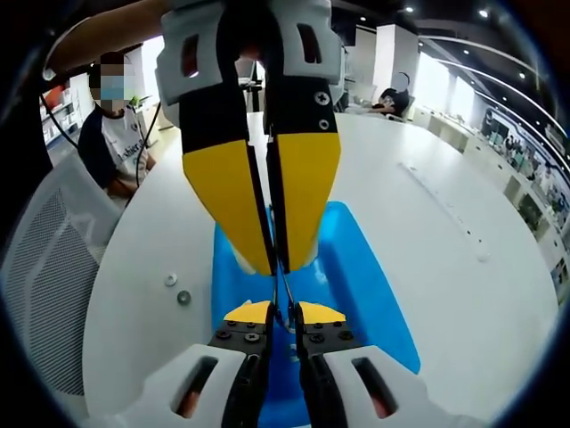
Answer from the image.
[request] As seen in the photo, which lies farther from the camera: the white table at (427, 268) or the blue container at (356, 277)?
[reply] The white table
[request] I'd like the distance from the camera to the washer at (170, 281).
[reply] Approx. 6.4 in
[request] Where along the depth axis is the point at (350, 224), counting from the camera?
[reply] Approx. 6.4 in
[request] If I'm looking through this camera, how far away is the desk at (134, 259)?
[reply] Approx. 6.9 in
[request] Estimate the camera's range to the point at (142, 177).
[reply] Approx. 25.3 in
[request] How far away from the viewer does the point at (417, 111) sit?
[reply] Approx. 86.7 in
